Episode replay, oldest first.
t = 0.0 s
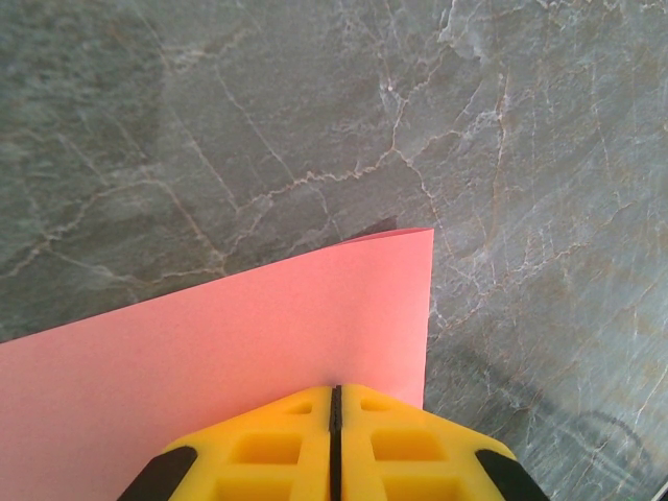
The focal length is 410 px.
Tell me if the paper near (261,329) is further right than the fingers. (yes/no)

no

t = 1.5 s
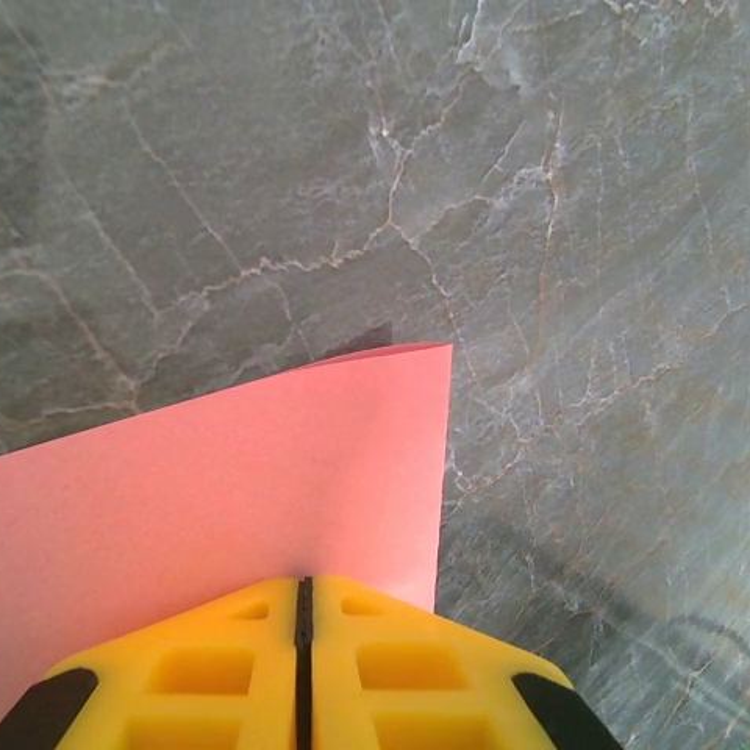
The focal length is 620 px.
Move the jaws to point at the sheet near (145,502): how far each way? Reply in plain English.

In the wrist camera view, aligning the jaws with the sheet near (145,502) takes a move of 1.8 cm left and 2.7 cm up.

